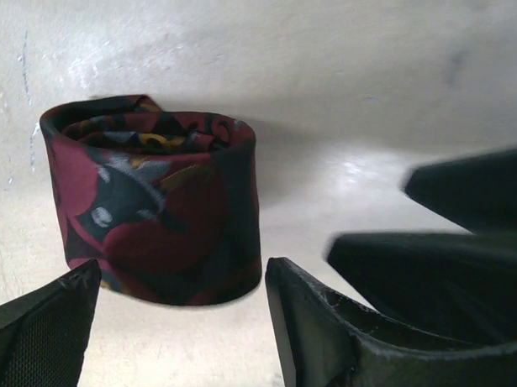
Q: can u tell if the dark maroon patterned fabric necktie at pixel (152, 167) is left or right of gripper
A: left
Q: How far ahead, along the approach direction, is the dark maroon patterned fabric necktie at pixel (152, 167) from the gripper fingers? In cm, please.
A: 0.9 cm
